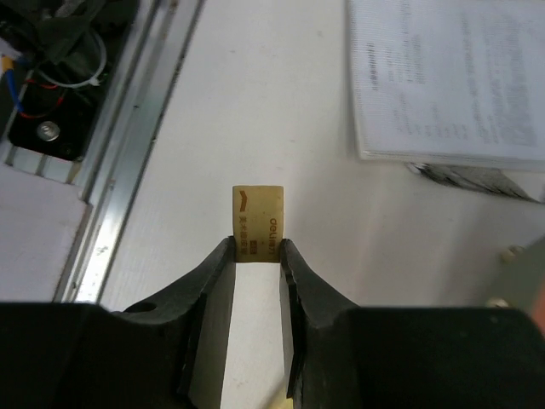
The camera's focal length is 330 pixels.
(1) please estimate depth for point <388, 264>
Solution: About 37.1 centimetres
(2) I'd like to know the distance between point <512, 182> and point <485, 146>.
Solution: About 5.8 centimetres
(3) Can you tell me whether point <190, 275> or point <512, 182> is closer to the camera?
Solution: Point <190, 275>
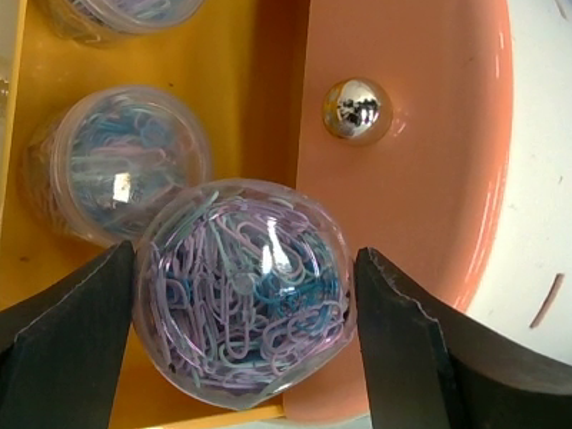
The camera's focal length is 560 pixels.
(4) please estimate depth for point <368, 178>
Solution: About 18.3 centimetres
(5) I'd like to know the distance between point <529, 123> and point <282, 136>.
Solution: About 15.4 centimetres
(6) Can you tell me whether point <352, 248> or point <23, 363> is closer to the camera?
Solution: Point <23, 363>
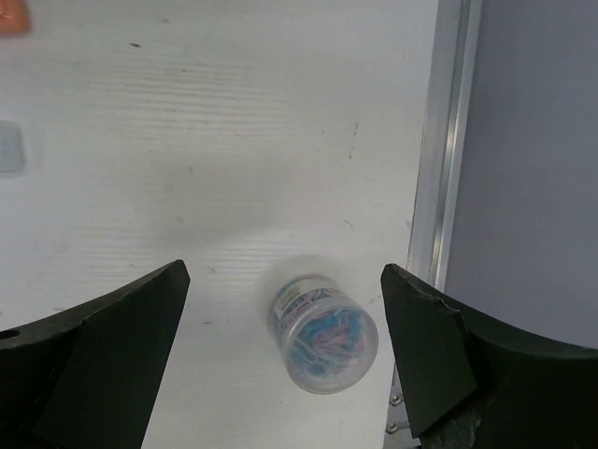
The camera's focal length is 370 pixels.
(7) please estimate depth for point <100, 332>
Solution: About 8.6 centimetres
(8) I'd like to know the distance between point <263, 230> and point <348, 226>.
Solution: About 6.1 centimetres
(9) Can you tell me whether point <510, 166> or point <62, 255> is closer to the camera?
Solution: Point <62, 255>
